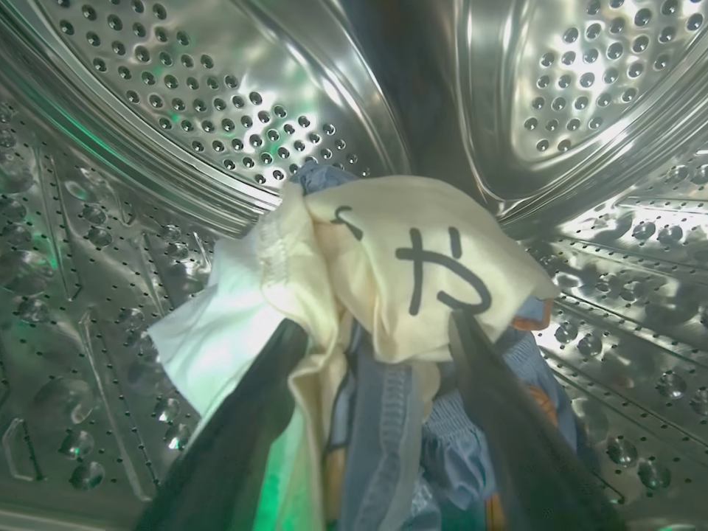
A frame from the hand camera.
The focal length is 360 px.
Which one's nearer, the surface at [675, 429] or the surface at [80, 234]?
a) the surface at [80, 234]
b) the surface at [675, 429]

b

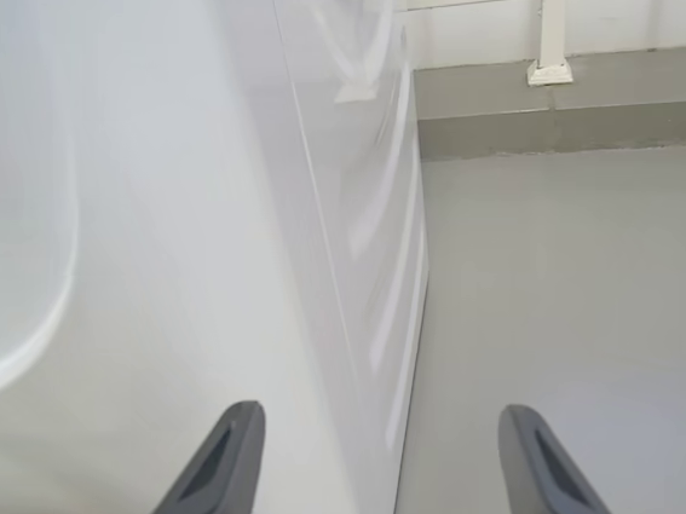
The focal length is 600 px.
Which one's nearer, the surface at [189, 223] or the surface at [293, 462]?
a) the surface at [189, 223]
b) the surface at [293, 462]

a

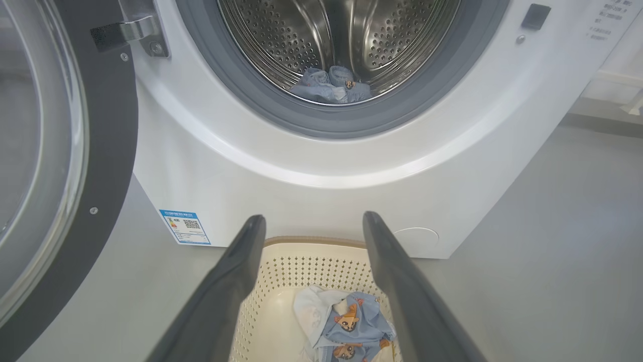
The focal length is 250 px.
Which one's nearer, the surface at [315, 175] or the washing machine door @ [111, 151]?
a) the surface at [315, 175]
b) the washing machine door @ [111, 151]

b

